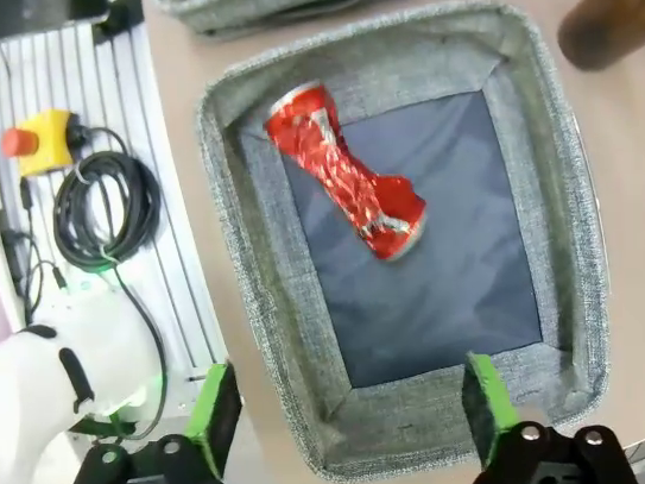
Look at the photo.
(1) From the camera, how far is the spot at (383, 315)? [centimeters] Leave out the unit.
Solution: 32.8
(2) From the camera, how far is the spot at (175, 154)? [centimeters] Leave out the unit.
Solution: 34.6
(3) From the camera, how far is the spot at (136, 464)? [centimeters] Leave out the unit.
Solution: 9.0
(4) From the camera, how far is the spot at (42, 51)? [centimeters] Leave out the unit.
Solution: 51.5
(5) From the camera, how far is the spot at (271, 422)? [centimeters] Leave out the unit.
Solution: 36.5
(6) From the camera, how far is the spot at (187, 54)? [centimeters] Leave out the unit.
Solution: 33.6
